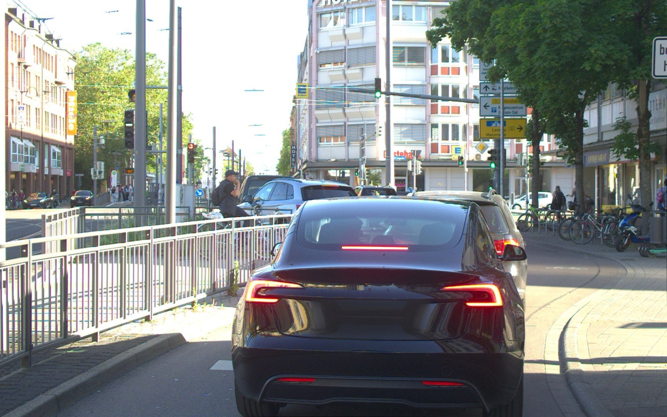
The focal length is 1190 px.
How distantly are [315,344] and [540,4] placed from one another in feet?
93.3

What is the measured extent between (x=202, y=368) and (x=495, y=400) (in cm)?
360

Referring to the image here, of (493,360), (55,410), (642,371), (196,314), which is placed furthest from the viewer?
(196,314)

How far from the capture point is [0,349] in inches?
322

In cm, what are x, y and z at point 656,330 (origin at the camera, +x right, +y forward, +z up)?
(344, 1260, -133)

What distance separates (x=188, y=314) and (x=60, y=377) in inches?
162

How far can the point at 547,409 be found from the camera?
8.35 m

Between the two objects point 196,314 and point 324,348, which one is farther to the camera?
point 196,314

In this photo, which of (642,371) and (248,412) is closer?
(248,412)

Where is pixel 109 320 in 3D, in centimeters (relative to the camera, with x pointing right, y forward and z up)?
(-195, 1043, -101)

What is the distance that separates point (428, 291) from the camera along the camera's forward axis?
683 cm

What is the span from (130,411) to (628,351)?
5.08 metres

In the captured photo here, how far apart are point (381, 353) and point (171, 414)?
1881 mm

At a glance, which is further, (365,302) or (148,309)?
(148,309)

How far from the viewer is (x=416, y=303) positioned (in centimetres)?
685

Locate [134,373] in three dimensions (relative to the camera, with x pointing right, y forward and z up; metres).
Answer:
(-1.57, 9.47, -1.33)

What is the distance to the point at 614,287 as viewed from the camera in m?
18.1

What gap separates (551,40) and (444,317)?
22809mm

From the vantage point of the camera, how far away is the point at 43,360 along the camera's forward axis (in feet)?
30.9

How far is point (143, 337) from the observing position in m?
10.9

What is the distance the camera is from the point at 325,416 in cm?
716

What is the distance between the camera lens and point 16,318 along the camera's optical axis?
8440 millimetres

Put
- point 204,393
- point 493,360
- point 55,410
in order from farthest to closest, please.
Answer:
point 204,393
point 55,410
point 493,360
